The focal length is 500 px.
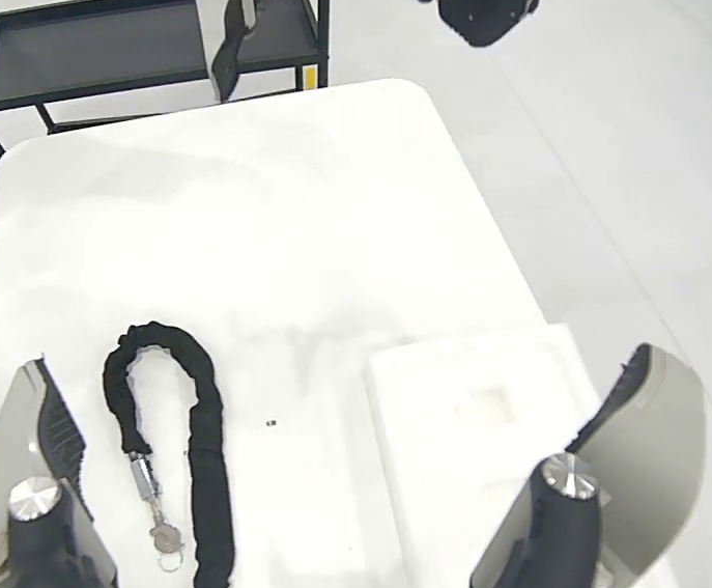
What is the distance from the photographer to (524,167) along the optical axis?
5.242ft

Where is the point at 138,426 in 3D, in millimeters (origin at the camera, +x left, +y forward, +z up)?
(216, 461, -130)

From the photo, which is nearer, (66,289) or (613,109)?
(66,289)

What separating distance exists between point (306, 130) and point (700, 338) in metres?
1.177

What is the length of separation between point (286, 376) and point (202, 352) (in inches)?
3.47

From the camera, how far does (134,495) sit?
0.429m

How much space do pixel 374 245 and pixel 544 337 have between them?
216 millimetres

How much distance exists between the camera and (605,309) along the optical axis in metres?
1.326

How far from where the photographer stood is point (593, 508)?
0.250 feet

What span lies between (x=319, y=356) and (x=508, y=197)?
1.174m

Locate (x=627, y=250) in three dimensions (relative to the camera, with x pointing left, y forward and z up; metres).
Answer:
(-0.759, 1.442, 0.122)

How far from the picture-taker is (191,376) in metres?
0.477

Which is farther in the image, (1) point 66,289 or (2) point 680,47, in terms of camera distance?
(2) point 680,47

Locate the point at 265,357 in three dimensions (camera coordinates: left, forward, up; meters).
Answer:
(0.098, 0.510, -0.066)

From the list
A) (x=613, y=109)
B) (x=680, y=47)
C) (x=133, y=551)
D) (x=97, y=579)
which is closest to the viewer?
(x=97, y=579)

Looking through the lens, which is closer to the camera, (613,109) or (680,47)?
(613,109)

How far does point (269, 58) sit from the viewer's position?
110.0 cm

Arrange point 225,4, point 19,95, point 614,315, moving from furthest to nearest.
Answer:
point 614,315 > point 19,95 > point 225,4

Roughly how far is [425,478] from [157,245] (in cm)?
39.7

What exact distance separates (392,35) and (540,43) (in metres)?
0.571

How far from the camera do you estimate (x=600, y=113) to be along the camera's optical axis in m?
1.765

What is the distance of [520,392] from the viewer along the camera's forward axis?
0.471m

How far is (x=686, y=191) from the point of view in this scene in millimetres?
1587
